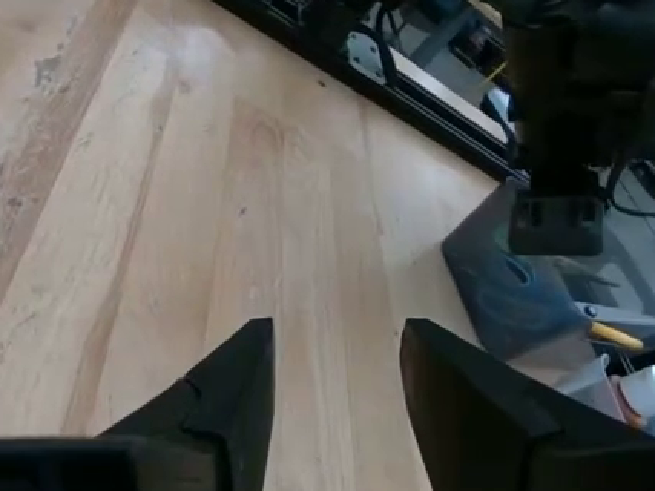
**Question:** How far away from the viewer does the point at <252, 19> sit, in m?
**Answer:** About 0.46 m.

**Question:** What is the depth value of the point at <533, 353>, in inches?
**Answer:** Maybe 16 in.

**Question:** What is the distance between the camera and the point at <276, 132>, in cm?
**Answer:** Approximately 39 cm.

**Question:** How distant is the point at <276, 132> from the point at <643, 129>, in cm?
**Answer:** Just about 24 cm.

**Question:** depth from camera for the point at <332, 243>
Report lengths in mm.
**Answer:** Its depth is about 357 mm.

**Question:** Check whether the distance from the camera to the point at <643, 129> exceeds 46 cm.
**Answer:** no

